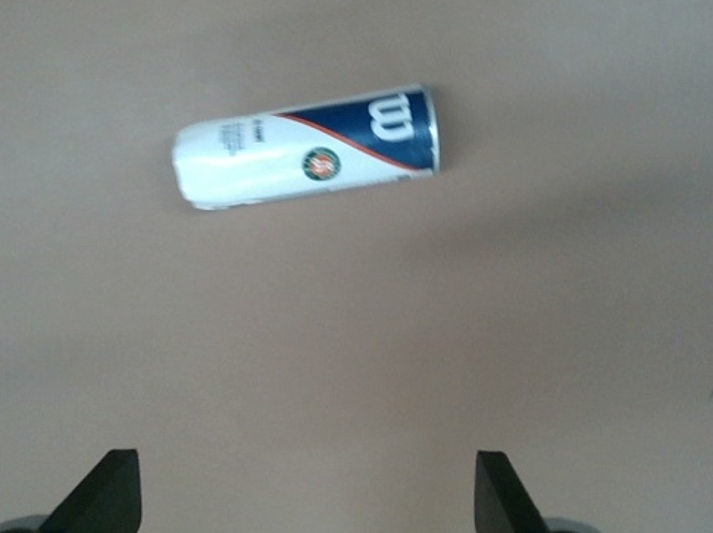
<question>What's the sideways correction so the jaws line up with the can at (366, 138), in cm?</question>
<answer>It's 2.7 centimeters right.</answer>
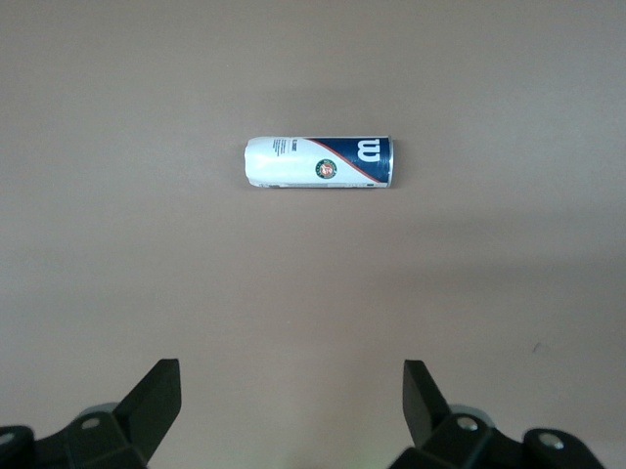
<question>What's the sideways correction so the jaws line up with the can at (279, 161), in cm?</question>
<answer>It's 4.2 centimeters left.</answer>
